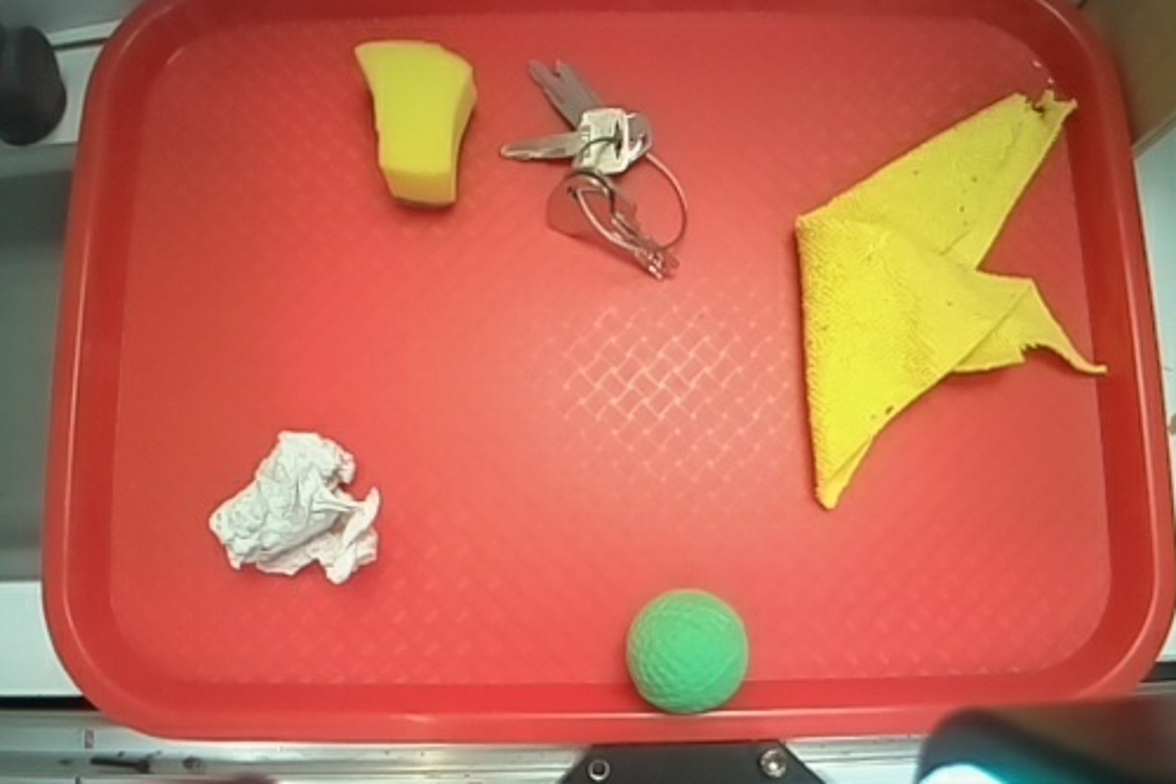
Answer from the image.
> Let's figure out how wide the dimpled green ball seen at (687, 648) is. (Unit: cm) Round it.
4 cm
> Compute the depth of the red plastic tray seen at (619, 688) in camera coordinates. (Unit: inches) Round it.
12 in
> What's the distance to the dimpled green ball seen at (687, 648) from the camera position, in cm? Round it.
28 cm
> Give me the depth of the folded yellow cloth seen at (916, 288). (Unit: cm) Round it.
32 cm
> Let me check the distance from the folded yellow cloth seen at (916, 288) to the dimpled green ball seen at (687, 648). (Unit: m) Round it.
0.18 m
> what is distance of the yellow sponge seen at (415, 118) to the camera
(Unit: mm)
311 mm
